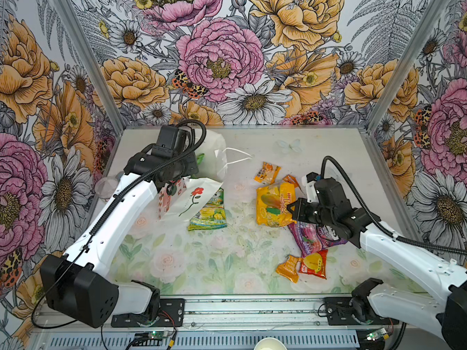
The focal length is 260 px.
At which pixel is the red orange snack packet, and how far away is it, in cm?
(315, 263), 83.0 cm
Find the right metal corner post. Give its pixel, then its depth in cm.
(402, 61), 100.5 cm
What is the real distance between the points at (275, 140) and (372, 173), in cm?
42.5
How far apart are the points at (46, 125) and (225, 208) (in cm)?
62.3
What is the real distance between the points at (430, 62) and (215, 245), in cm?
97.1
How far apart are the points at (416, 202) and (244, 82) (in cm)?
80.7
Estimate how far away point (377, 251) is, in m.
0.554
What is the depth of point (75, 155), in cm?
91.9
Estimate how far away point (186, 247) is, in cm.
87.6
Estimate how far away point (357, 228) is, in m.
0.576
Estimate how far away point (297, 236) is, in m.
0.879
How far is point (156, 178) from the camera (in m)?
0.518
